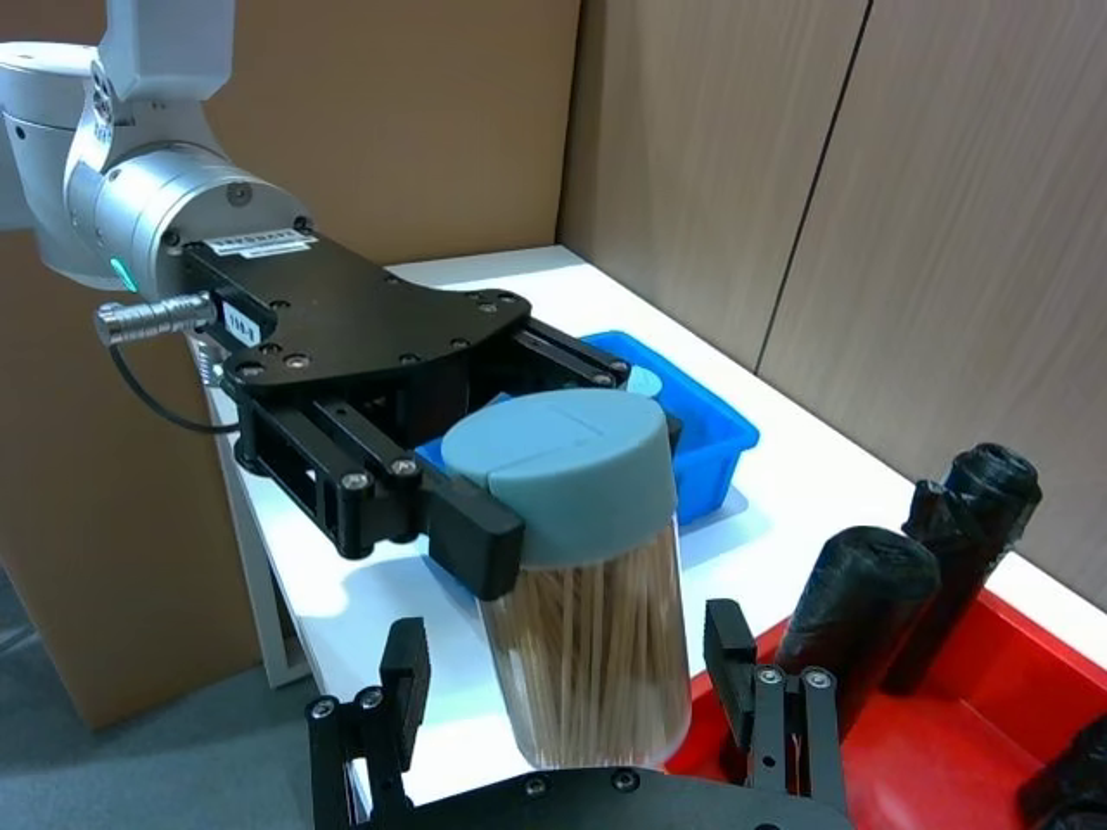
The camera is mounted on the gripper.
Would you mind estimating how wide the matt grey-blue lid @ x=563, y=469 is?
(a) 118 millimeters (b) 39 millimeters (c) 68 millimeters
b
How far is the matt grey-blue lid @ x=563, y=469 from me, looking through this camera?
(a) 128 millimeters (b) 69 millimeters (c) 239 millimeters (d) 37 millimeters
a
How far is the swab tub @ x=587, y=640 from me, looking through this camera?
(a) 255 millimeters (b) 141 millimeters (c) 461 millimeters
b
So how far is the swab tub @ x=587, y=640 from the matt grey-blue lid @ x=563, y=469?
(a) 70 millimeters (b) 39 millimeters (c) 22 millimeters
b
